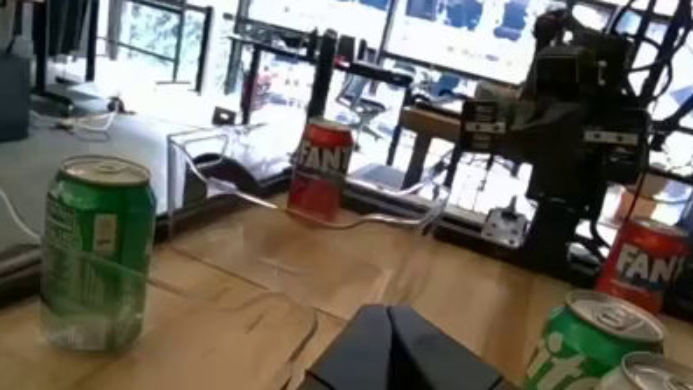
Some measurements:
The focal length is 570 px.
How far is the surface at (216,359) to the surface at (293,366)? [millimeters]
~49 millimeters
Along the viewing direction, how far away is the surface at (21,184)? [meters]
It's about 2.423 meters away.
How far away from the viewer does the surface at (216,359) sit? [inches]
Approximately 13.5 inches.
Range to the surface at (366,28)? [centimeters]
It's about 366.0 centimeters away.
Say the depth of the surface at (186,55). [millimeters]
3883 millimeters or so.
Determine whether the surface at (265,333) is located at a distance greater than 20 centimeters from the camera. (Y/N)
Y.
